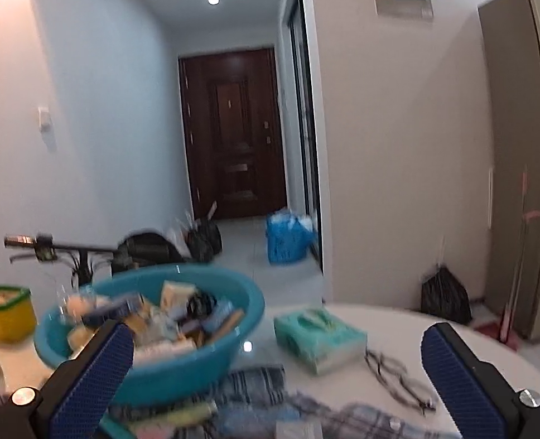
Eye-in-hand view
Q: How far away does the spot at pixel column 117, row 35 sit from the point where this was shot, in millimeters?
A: Roughly 1997 millimeters from the viewpoint.
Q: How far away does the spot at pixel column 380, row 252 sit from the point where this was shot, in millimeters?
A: Roughly 1660 millimeters from the viewpoint.
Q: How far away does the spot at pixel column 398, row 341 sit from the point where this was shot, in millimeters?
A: Roughly 477 millimeters from the viewpoint.
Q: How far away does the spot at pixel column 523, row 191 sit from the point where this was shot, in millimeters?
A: Roughly 1191 millimeters from the viewpoint.
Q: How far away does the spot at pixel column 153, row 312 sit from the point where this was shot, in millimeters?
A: Roughly 517 millimeters from the viewpoint.
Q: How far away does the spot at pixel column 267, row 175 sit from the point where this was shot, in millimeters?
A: Roughly 4188 millimeters from the viewpoint.
